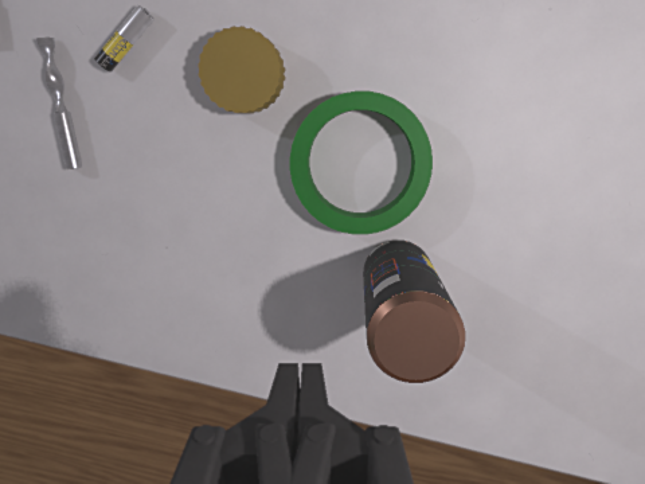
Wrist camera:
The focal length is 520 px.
**Question:** Measure the spot at pixel [324, 340] to the battery seen at [124, 38], straight line. No need to be exact. Tell me briefly.
**Answer:** About 27 cm.

**Question:** How far from the camera would you say the cap seen at [241, 70] is? No need to be exact. Tell me briefly.
**Answer:** Approximately 36 cm.

**Question:** I'm checking: the can seen at [409, 315] further than 20 cm from the camera? Reply YES or NO.
**Answer:** YES.

**Question:** what depth is the battery seen at [124, 38] at
No need to be exact. Tell me briefly.
**Answer:** About 37 cm from the camera.

**Question:** does the spot at pixel [528, 356] sit further than 30 cm away from the lens
Reply YES or NO.
**Answer:** YES.

**Question:** What distance separates the spot at pixel [617, 110] from the camera? No need to be exact. Answer in a sentence.
**Answer:** I'd say 37 cm.

**Question:** Estimate depth: the spot at pixel [391, 160]. No need to be exact. Tell me briefly.
**Answer:** 39 cm or so.

